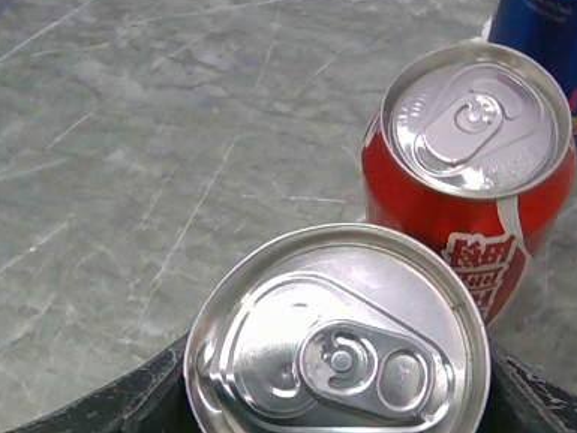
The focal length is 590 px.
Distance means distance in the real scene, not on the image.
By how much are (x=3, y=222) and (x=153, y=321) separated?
10.3 cm

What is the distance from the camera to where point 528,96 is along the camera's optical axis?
164 millimetres

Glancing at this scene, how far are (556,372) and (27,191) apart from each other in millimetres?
276

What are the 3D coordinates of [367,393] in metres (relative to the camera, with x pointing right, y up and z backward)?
(0.014, -0.031, -0.101)

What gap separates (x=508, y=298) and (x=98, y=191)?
0.212m

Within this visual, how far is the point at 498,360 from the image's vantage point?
0.110 meters

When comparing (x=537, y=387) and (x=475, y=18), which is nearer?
(x=537, y=387)

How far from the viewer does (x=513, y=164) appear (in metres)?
0.154

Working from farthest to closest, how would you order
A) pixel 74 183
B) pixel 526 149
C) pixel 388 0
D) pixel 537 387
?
pixel 388 0
pixel 74 183
pixel 526 149
pixel 537 387

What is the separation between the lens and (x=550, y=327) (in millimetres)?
242

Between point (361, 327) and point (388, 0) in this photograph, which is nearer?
point (361, 327)

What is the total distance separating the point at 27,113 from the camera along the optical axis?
351 mm

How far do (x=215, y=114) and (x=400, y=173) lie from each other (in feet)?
0.611

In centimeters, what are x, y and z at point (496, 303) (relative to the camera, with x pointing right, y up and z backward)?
(7.6, -3.2, -20.7)

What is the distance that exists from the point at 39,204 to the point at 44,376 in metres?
0.093

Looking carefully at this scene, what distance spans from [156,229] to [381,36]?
6.49 inches

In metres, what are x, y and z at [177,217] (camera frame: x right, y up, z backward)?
(-0.054, -0.001, -0.301)

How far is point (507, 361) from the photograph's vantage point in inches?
4.38

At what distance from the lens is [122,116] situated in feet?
1.112

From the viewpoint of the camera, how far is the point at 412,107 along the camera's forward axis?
0.170 metres

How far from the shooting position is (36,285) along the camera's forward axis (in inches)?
11.61

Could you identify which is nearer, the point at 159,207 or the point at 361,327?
the point at 361,327

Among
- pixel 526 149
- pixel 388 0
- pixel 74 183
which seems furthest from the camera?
pixel 388 0
